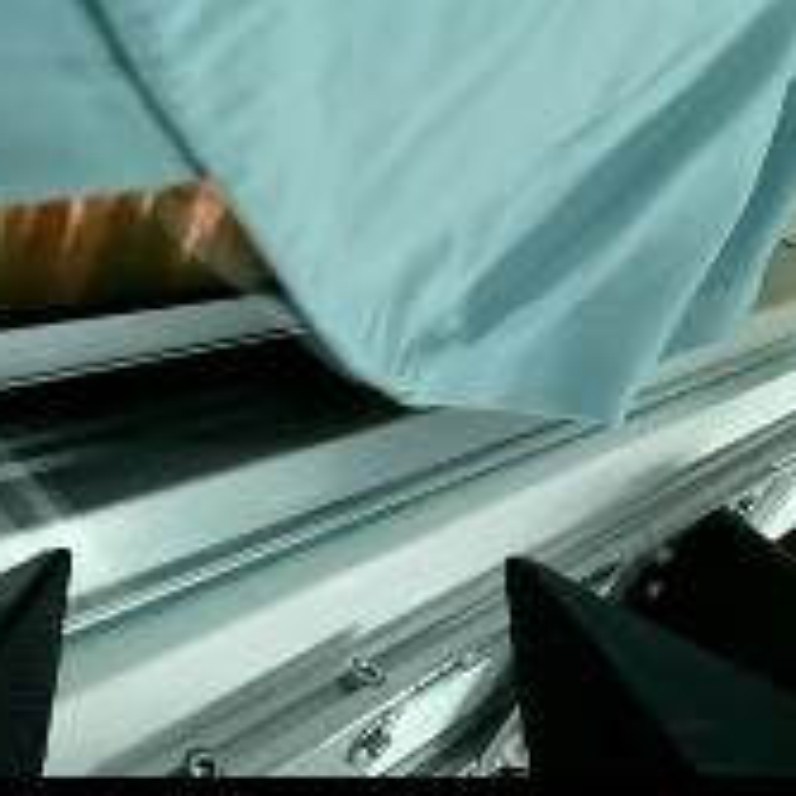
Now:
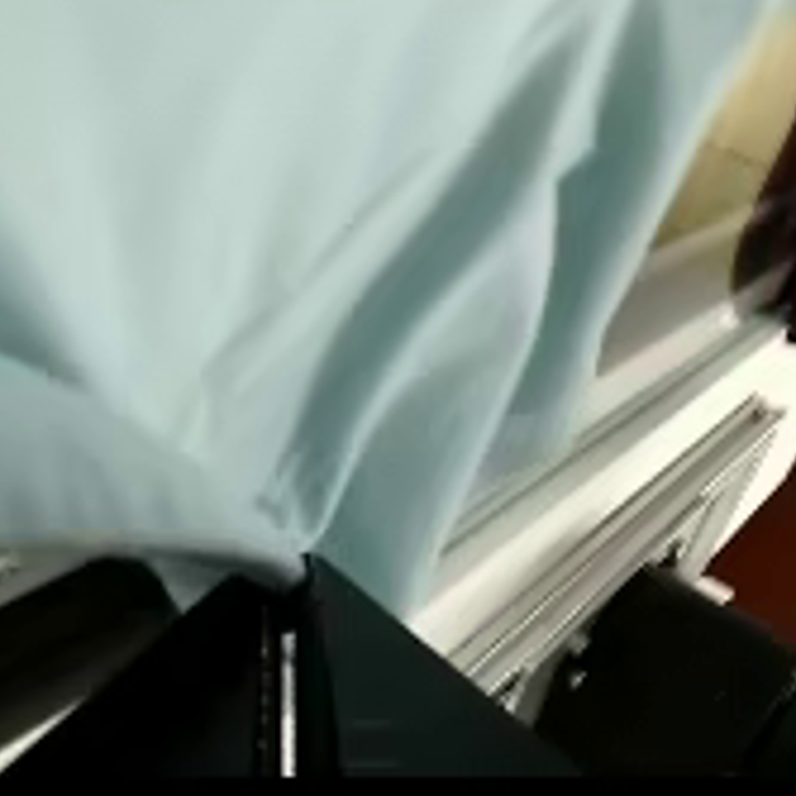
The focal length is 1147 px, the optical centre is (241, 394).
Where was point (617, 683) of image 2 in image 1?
[692, 608]
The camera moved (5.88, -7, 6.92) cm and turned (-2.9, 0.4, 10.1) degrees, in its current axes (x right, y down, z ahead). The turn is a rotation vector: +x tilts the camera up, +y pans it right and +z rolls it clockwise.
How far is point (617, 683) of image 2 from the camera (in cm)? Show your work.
In image 1: (692, 608)
Lens distortion: small
Corrected for the turn = (692, 608) rotated by (2.9, -0.4, -10.1) degrees = (705, 468)
Parallax in y = 468 - 683 = -215 px
Pixels from centre = 468 - 394 = 74 px
Depth = (focal length × move down - pixels from centre × move ahead) / parallax = (1147 × (-7) - 74 × 6.92) / (-215) = (-8029 - 512.08) / (-215) = -8541.08 / (-215) = 39.7 cm
